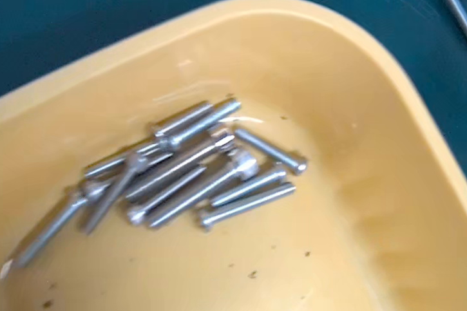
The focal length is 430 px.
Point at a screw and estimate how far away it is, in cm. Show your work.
Pixel: (295, 162)
Opposite edges: (234, 133), (305, 169)
Span in pixels = √((305 - 234)² + (169 - 133)²) = 80 px
True span ≈ 3.3 cm
Distance from the camera = focal length · true span / span in pixels = 430 · 3.3 / 80 = 17.7 cm
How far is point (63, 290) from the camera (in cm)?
15.9
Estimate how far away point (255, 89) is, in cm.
17.5
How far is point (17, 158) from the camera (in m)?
0.126
